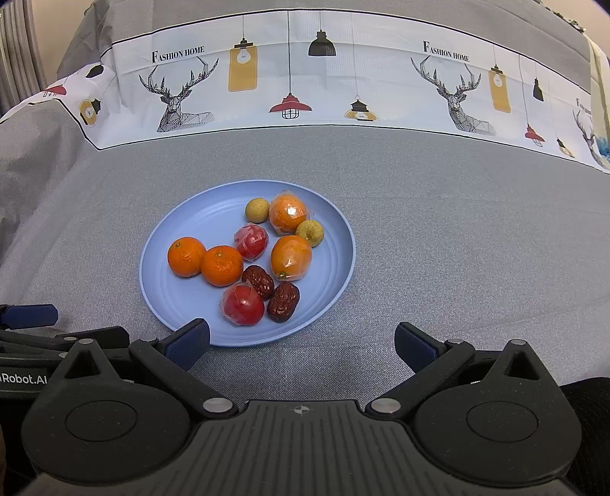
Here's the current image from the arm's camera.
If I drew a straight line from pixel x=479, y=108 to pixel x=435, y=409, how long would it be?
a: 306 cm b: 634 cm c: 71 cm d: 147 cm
c
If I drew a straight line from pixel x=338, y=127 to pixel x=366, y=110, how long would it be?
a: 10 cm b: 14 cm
a
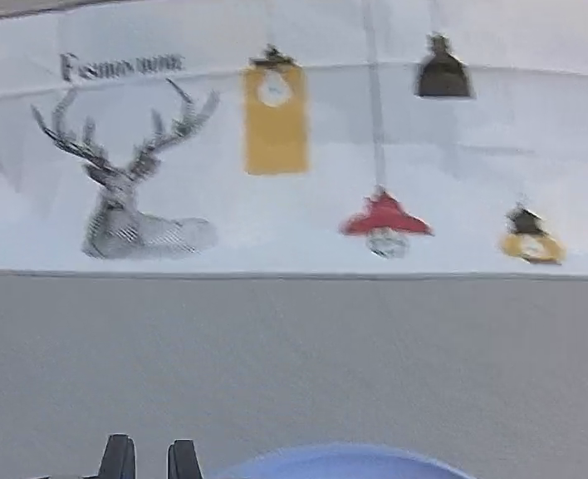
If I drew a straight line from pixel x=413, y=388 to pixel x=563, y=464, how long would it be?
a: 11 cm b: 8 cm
a
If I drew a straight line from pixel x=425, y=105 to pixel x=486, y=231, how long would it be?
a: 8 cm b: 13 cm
b
